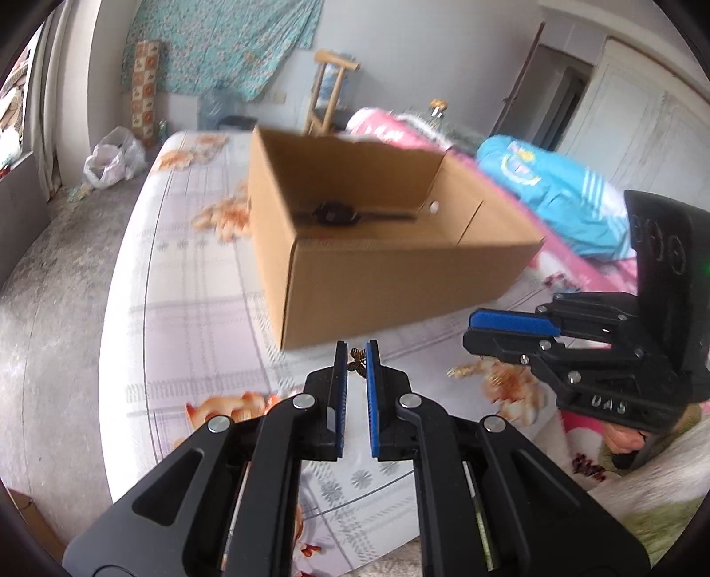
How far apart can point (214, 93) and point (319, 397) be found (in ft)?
6.418

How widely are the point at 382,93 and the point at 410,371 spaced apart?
2.392 metres

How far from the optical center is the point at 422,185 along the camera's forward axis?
42.4 centimetres

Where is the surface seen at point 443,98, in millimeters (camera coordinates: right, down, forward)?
(840, -1803, 2117)

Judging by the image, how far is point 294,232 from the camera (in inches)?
5.59

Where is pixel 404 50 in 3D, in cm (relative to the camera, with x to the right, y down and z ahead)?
(39.3, -193.7, 163.1)

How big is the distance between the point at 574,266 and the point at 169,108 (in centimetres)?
231.6

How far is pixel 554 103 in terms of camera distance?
88.32 inches

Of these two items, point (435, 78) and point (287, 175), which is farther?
point (435, 78)

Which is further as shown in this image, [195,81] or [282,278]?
[195,81]

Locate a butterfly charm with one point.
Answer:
[355,361]

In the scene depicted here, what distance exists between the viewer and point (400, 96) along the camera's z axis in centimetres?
198.6

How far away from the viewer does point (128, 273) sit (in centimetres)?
21.0

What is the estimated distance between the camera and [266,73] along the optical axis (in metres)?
1.419

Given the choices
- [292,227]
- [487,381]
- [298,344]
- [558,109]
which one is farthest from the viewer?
[558,109]

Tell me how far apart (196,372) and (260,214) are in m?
0.150

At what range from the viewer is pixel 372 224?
0.383 metres

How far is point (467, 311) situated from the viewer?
316 millimetres
